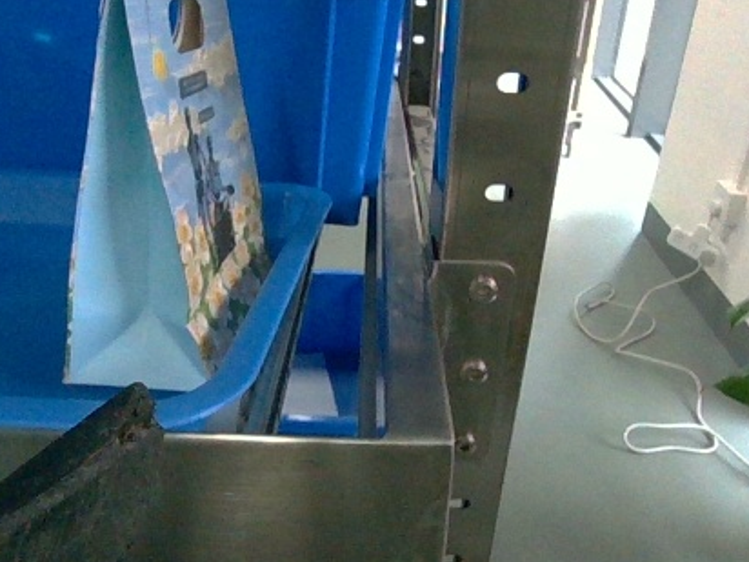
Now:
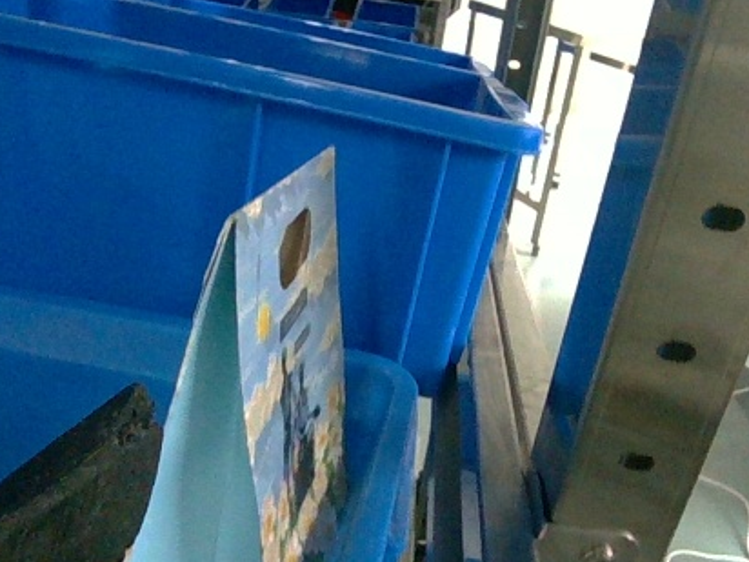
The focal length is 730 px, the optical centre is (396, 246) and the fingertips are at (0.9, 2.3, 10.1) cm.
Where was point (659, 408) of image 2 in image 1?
[508, 137]
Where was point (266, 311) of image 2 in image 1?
[161, 57]
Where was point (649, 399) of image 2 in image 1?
[500, 130]
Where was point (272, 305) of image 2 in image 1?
[167, 56]
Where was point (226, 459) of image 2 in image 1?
[146, 191]
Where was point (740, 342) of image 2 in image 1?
[564, 69]
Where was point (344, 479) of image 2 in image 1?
[267, 260]
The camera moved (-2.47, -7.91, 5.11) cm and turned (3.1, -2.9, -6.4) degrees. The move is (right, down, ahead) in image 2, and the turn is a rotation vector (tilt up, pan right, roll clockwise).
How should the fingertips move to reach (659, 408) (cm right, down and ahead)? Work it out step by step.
Match in image 1: (508, 137)
Lens distortion: small
With the camera's turn undone = (508, 137) rotated by (-3.1, 2.9, 6.4) degrees = (555, 191)
Parallax in y = 191 - 408 = -217 px
Pixels from centre = 191 - 246 = -55 px
Depth = (focal length * move down - pixels from centre * move ahead) / parallax = (730 * (-7.91) - (-55) * 5.11) / (-217) = (-5774.3 - (-281.05)) / (-217) = -5493.25 / (-217) = 25.3 cm
Right of the camera = (x - centre x) * depth / focal length = (659 - 396) * 25.3 / 730 = 9.1 cm
Down from the camera = (y - centre y) * depth / focal length = (408 - 246) * 25.3 / 730 = 5.6 cm
Offset = (right, down, depth) - fingertips = (9.1, 5.6, 25.3) - (0.9, 2.3, 10.1) = (8.2, 3.3, 15.2) cm
Between the fingers? no
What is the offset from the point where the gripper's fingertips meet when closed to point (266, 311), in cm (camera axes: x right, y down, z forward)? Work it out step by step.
Match in image 1: (161, 57)
Lens distortion: small
With the camera's turn undone = (161, 57) rotated by (-3.1, 2.9, 6.4) degrees = (223, 79)
Parallax in y = 79 - 311 = -232 px
Pixels from centre = 79 - 246 = -167 px
Depth = (focal length * move down - pixels from centre * move ahead) / parallax = (730 * (-7.91) - (-167) * 5.11) / (-232) = (-5774.3 - (-853.37)) / (-232) = -4920.93 / (-232) = 21.2 cm
Right of the camera = (x - centre x) * depth / focal length = (266 - 396) * 21.2 / 730 = -3.8 cm
Down from the camera = (y - centre y) * depth / focal length = (311 - 246) * 21.2 / 730 = 1.9 cm
Offset = (right, down, depth) - fingertips = (-3.8, 1.9, 21.2) - (0.9, 2.3, 10.1) = (-4.7, -0.4, 11.1) cm
Between the fingers? no
